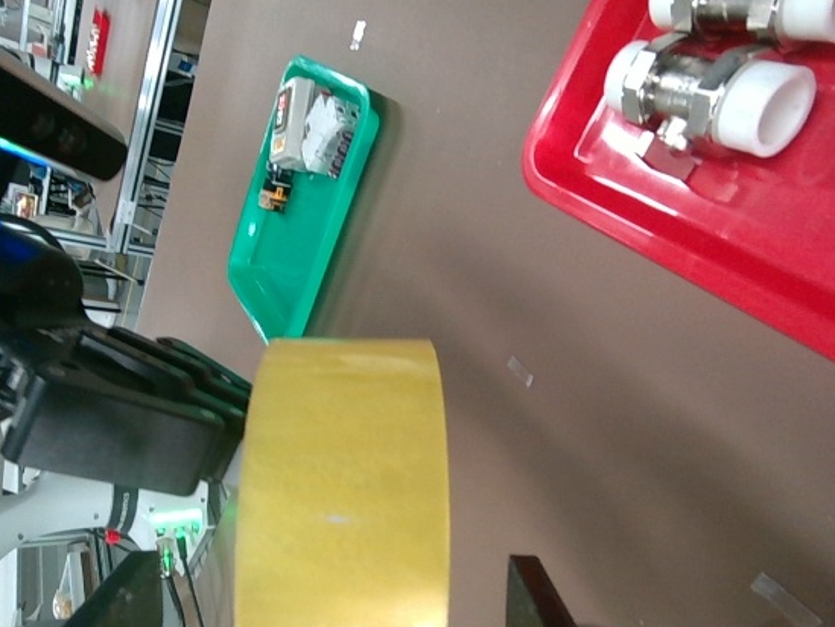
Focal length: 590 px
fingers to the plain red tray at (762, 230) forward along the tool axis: 155 millimeters
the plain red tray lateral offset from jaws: right 214 millimeters
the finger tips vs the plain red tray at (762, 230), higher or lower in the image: lower
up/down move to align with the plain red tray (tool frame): up 107 millimeters
